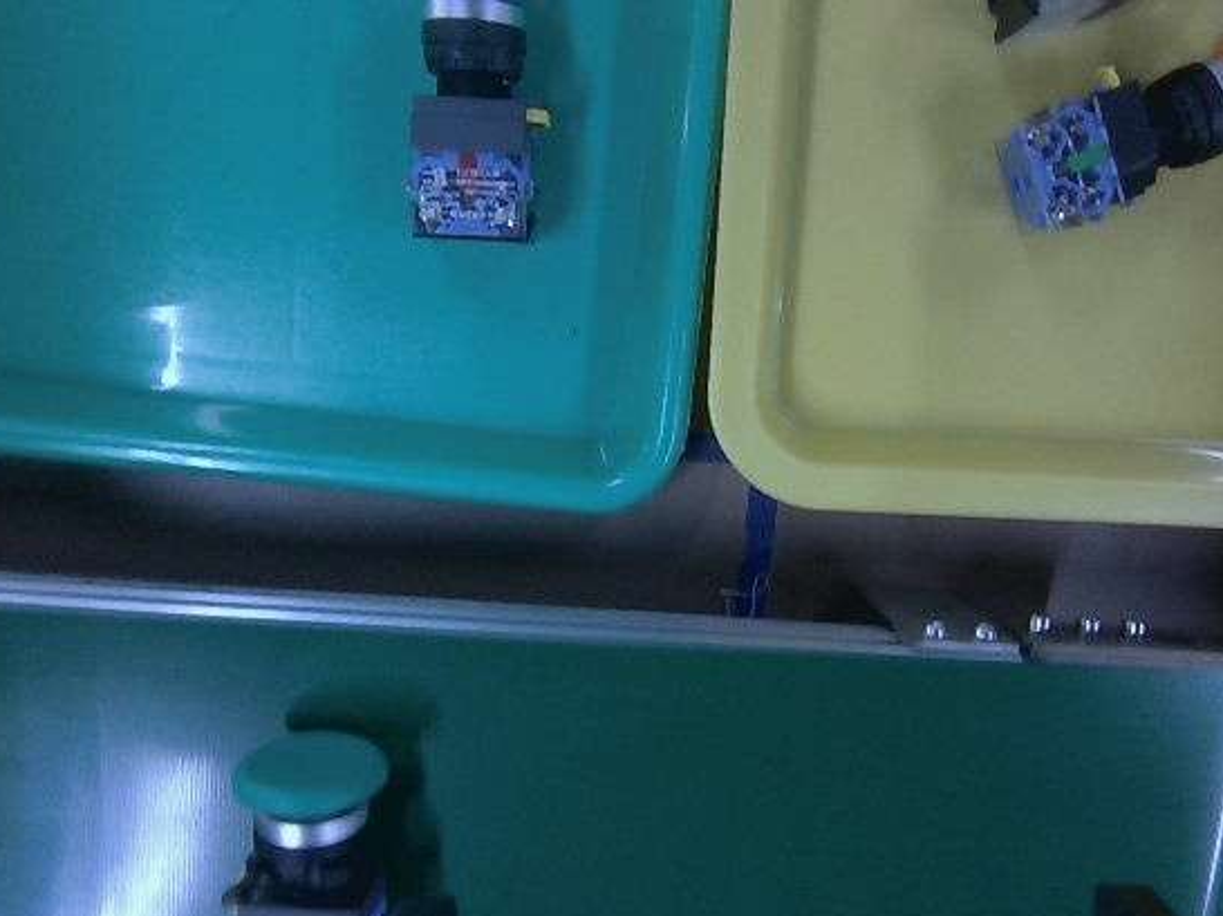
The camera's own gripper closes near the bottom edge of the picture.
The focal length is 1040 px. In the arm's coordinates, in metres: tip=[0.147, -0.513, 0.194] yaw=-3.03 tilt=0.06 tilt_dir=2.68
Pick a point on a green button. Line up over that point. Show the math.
Green button: at (307, 773)
Where the gripper would land: (710, 679)
Error right in the picture ≈ -0.108 m
Error up in the picture ≈ -0.019 m
Picture right, in the arm's axes = (cos(yaw), sin(yaw)) = (cos(-3.03), sin(-3.03)) = (-0.994, -0.111)
Picture up, in the arm's axes = (-sin(yaw), cos(yaw)) = (0.111, -0.994)
Move = error right × picture right + error up × picture up = -0.108 × (-0.994, -0.111) + (-0.019) × (0.111, -0.994) = (0.105, 0.031) m
New position = tip + move = (0.147, -0.513) + (0.105, 0.031) = (0.252, -0.482) m
Distance to move = √(0.105² + 0.031²) = 0.109 m
Lined up to begin with (within 0.02 m)? 0.109 ≥ 0.02, so no
